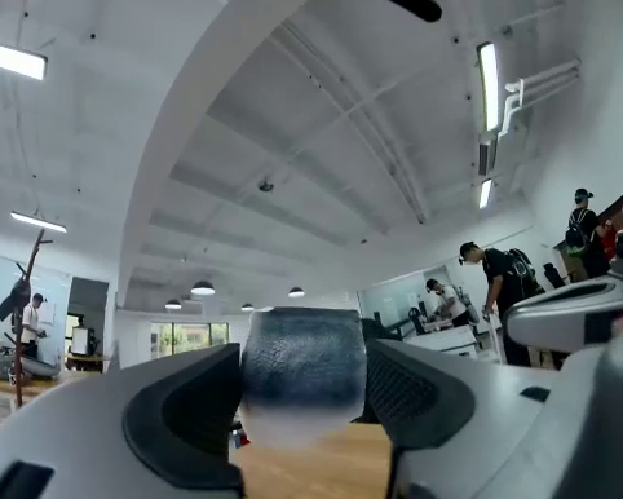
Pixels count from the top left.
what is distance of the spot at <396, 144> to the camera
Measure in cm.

261.8 centimetres

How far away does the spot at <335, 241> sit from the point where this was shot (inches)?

239.7 inches

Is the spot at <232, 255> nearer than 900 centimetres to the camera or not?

yes

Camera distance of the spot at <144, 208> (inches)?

51.3 inches

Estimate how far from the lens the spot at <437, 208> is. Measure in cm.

482.8 centimetres

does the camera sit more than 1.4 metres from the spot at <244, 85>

yes

